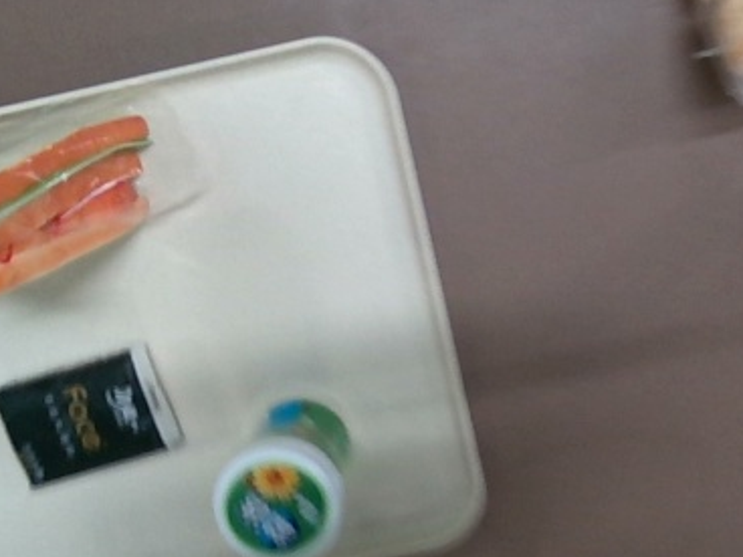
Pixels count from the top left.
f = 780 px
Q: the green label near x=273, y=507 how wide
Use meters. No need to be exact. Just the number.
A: 0.04
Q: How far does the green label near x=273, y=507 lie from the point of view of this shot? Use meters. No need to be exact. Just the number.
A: 0.33
